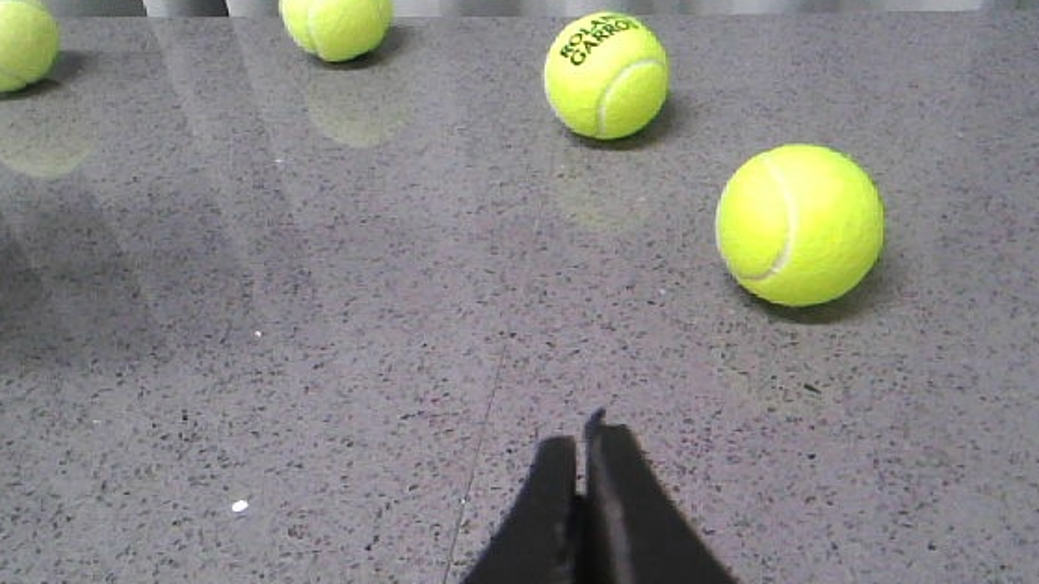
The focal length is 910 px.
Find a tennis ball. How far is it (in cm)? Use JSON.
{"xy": [802, 207], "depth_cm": 35.1}
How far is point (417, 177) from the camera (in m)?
0.490
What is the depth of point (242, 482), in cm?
32.9
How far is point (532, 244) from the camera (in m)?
0.434
